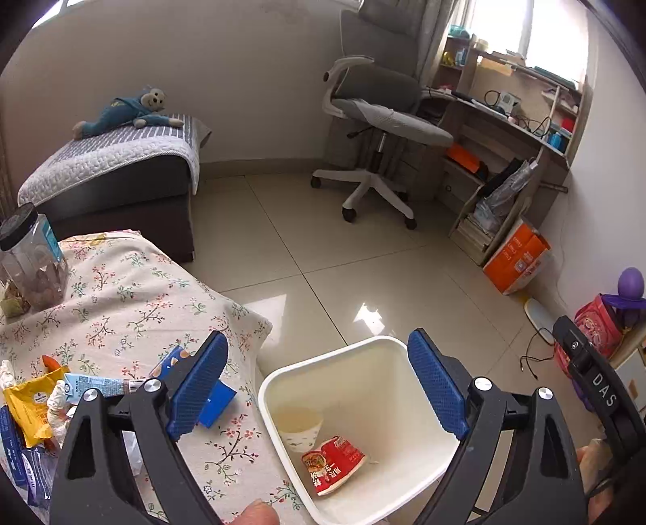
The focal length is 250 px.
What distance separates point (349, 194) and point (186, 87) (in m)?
0.971

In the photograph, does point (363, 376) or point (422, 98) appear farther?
point (422, 98)

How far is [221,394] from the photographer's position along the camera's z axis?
223 millimetres

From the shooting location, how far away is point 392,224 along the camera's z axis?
1.128 m

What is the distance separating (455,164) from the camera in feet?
3.929

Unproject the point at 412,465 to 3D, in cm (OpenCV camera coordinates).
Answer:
(15.6, 32.5, 29.2)

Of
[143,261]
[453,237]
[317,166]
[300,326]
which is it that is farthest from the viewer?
[317,166]

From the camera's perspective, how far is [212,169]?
1.111 m

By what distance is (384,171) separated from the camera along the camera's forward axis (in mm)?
1407

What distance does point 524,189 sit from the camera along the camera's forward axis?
75.3cm

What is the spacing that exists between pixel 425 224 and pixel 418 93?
0.726 metres

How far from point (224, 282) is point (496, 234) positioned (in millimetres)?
1157

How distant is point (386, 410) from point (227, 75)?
50.93 inches

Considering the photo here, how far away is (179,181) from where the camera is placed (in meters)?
0.505

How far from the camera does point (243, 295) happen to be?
26.45 inches

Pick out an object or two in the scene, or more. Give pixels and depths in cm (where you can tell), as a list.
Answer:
- plush monkey (125, 111)
- light blue wrapper (95, 386)
- dark bench (121, 190): 43.2 cm
- floral tablecloth (133, 299): 29.2 cm
- blue packet (216, 404): 21.4 cm
- yellow wrapper (30, 404)

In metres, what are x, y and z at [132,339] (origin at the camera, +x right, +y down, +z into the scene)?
(-0.244, 0.094, 0.251)

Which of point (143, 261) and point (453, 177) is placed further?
point (453, 177)
